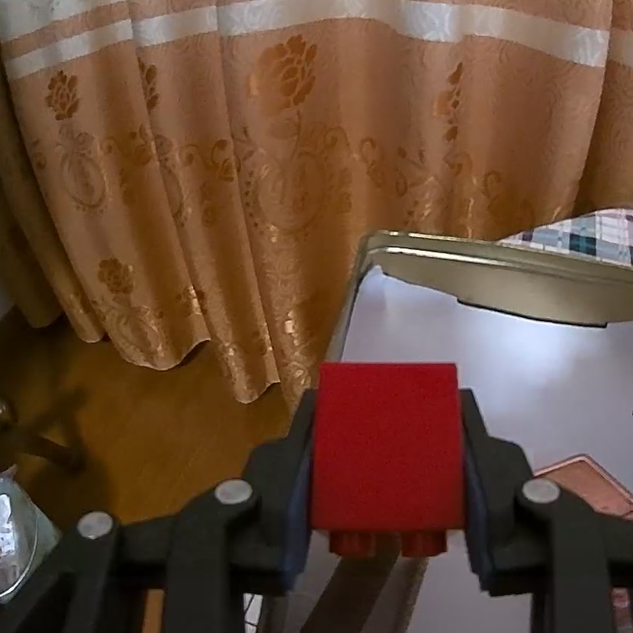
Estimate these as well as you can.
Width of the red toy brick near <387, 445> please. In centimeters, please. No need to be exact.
Something like 3 centimeters.
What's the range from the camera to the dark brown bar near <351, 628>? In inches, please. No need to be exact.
It's about 4 inches away.
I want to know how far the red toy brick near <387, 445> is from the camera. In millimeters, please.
Close to 93 millimeters.
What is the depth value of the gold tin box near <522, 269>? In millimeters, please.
Maybe 238 millimeters.
